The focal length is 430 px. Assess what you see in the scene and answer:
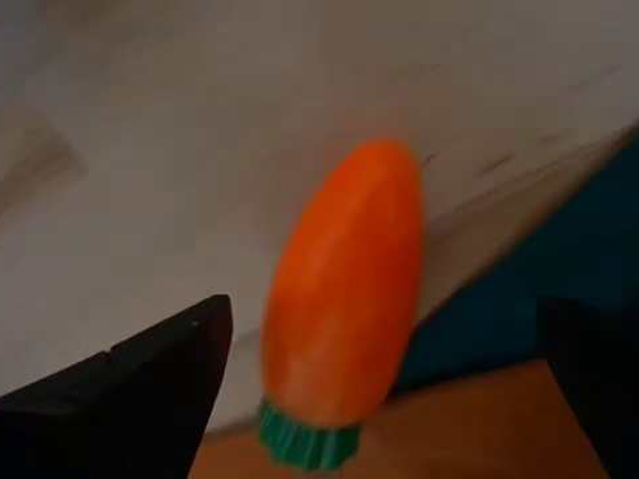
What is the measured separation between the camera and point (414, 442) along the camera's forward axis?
152 millimetres

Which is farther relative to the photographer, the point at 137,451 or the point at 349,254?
the point at 349,254

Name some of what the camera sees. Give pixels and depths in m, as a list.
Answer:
- orange carrot (341, 286): 0.094 m

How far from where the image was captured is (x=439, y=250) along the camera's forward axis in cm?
12.3

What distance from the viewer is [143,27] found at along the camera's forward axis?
0.10 m

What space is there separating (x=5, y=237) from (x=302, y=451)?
10.9 centimetres

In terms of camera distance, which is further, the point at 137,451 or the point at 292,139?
the point at 292,139

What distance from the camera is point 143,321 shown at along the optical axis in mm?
147

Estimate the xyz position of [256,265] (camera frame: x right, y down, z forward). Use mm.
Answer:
(-19, 8, 132)

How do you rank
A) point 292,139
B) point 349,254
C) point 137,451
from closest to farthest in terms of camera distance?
point 137,451
point 349,254
point 292,139

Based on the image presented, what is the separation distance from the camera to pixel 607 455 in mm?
80

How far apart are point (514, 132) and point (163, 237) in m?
0.10

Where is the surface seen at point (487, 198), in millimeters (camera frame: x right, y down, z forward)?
(46, -11, 115)

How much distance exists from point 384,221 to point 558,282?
64mm

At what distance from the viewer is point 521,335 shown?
131 mm

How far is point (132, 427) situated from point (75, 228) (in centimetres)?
8.4

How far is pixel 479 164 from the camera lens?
0.364ft

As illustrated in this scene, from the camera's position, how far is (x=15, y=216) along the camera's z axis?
132 millimetres
